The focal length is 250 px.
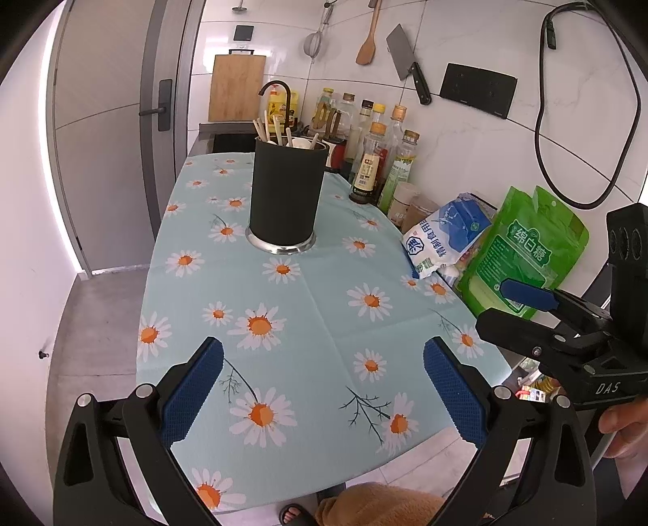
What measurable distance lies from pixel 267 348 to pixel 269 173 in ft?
0.731

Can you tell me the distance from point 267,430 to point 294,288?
19.1 cm

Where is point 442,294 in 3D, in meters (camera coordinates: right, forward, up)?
(0.196, 0.386, -0.040)

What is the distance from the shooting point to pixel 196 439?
0.164 meters

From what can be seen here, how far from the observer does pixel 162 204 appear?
3.936 feet

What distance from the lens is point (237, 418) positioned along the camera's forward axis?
19.1cm

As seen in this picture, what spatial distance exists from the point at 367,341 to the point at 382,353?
0.024m

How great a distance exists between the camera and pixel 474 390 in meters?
0.068

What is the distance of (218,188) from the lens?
0.526 m

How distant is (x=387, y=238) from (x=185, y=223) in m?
0.390

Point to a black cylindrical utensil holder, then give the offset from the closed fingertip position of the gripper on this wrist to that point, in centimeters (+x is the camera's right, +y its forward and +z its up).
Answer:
(286, 193), offset (-5.3, 20.0, 14.1)

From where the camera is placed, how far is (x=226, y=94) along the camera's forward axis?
36.31 inches

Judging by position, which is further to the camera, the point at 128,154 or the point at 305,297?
the point at 128,154

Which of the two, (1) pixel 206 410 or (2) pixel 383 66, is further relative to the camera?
(2) pixel 383 66

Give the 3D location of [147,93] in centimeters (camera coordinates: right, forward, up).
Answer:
(-87.7, 75.0, 87.3)

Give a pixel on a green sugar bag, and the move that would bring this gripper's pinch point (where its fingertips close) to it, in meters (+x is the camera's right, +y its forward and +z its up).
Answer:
(523, 251), offset (0.298, 0.160, 0.064)

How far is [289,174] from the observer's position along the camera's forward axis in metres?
0.311

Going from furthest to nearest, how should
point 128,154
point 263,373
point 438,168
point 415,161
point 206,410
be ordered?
point 128,154 > point 415,161 > point 438,168 > point 263,373 > point 206,410

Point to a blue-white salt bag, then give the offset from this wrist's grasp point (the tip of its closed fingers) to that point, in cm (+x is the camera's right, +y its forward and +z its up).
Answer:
[446,239], offset (21.5, 27.7, 9.1)

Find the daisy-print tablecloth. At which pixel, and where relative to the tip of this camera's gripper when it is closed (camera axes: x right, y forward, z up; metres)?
(316, 308), offset (-0.011, 0.186, -0.013)

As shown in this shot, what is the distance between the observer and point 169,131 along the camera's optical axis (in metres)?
0.950

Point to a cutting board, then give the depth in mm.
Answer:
[237, 87], 920 mm
